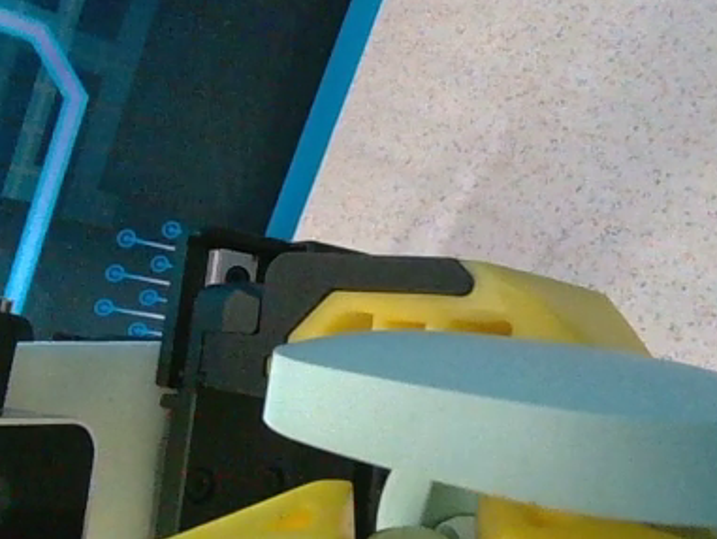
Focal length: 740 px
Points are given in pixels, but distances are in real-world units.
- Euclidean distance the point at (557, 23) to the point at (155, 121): 15.3 in
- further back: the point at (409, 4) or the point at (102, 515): the point at (409, 4)
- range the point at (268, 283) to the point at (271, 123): 25.1 in
